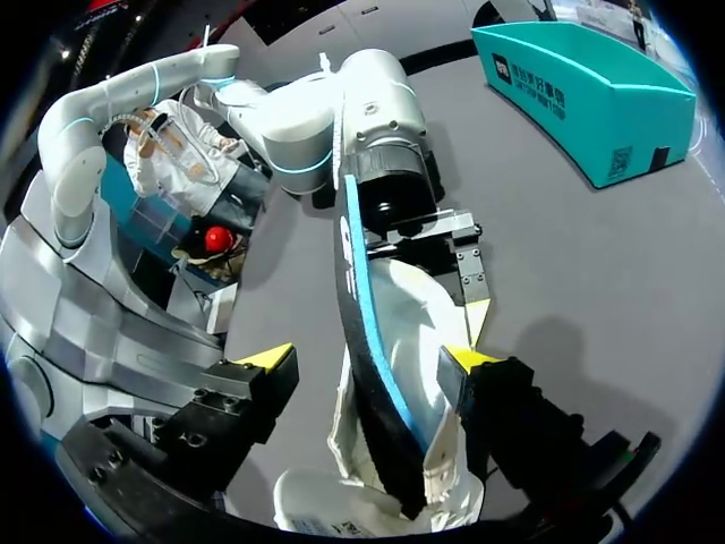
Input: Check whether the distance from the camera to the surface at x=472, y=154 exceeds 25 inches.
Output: no
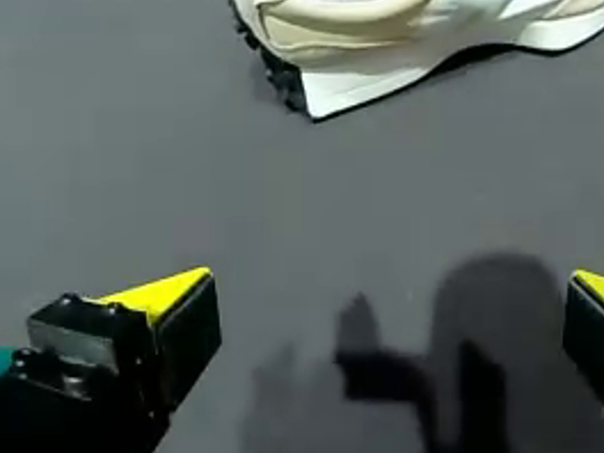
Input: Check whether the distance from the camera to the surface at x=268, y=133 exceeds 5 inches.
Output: yes
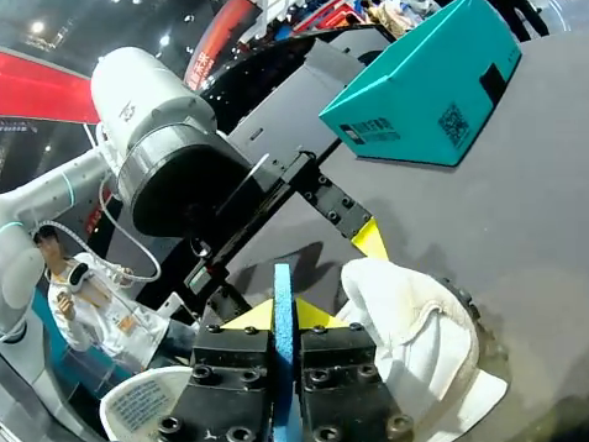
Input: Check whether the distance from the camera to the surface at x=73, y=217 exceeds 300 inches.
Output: no
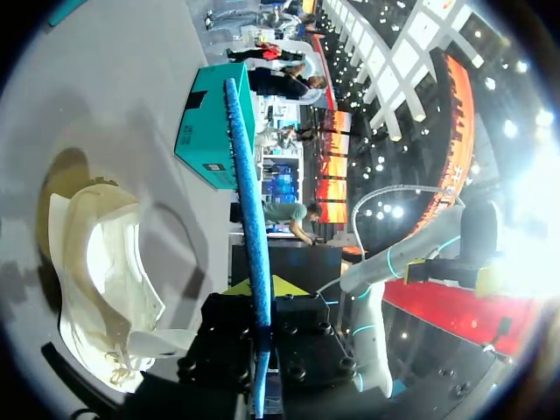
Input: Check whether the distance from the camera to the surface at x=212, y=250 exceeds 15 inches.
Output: yes
